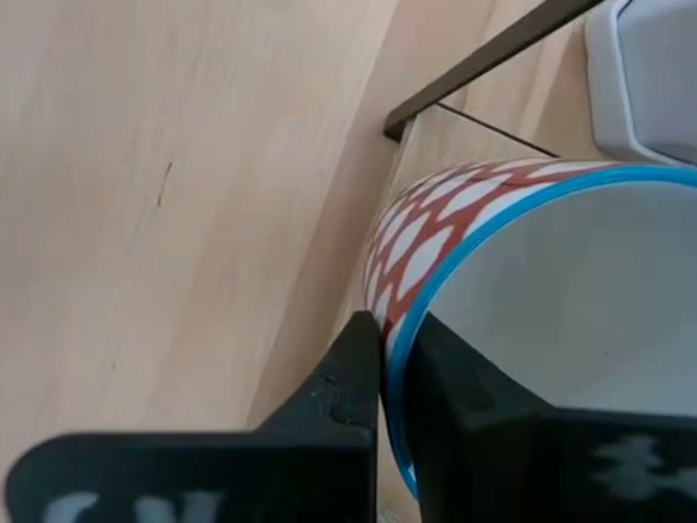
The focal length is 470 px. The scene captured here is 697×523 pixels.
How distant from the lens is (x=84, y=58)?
201 millimetres

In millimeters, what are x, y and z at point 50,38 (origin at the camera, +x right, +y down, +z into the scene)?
(-128, -96, 197)

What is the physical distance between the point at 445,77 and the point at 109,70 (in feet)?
0.474

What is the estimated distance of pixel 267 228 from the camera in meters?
0.227

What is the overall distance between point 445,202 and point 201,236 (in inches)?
5.62

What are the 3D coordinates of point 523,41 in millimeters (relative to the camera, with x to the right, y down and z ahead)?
(48, -61, 132)

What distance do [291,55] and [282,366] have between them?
0.150 m

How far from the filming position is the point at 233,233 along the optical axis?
8.78 inches

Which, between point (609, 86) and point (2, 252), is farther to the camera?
point (609, 86)

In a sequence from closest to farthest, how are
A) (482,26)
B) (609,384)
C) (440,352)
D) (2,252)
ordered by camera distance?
(440,352) → (609,384) → (2,252) → (482,26)

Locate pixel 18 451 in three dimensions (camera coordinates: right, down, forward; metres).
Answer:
(-0.151, 0.087, 0.209)

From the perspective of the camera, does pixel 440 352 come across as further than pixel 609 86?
No

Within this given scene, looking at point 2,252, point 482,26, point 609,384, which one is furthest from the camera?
point 482,26

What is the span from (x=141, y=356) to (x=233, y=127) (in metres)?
0.116

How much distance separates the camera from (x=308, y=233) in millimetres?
231

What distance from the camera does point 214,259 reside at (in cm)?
22.2

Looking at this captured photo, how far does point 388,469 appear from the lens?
0.711 ft

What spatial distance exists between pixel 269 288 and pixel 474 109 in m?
0.138

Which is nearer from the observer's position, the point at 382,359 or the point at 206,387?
the point at 382,359

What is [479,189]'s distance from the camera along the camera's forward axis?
0.102m

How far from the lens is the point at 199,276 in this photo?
0.221 metres

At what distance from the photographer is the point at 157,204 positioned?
21.4cm

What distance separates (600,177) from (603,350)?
6.7 centimetres
